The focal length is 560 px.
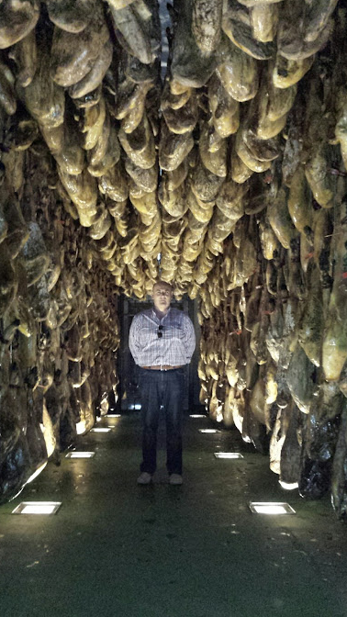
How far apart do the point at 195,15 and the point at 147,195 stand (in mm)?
2652

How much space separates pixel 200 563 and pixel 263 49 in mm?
2662

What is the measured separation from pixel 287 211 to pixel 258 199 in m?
0.84

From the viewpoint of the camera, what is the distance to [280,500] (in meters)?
4.10

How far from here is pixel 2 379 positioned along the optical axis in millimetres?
3580

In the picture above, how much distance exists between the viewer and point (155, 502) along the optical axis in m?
4.08

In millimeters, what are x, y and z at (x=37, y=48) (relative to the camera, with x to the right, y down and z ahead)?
(-760, -1450, 3148)

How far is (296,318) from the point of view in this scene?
4436mm

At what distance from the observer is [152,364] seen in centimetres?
476

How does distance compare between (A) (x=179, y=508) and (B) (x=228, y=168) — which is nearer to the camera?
(A) (x=179, y=508)

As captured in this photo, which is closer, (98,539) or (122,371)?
(98,539)

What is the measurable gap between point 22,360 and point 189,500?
160 cm

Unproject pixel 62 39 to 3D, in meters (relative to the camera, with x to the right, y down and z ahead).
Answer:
(-0.56, -1.37, 2.88)

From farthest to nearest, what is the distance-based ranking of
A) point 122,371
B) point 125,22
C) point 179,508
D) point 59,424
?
1. point 122,371
2. point 59,424
3. point 179,508
4. point 125,22

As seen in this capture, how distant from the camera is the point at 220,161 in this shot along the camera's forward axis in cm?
430

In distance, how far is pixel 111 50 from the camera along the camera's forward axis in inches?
119

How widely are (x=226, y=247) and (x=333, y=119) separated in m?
4.14

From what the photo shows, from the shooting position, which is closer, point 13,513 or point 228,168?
point 13,513

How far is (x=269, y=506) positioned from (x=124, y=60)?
10.1 feet

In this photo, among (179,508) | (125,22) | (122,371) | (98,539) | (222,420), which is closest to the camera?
(125,22)

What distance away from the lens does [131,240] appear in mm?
6845

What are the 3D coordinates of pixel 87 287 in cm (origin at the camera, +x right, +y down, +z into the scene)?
(-114, -27, 747)

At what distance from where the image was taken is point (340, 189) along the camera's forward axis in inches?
131
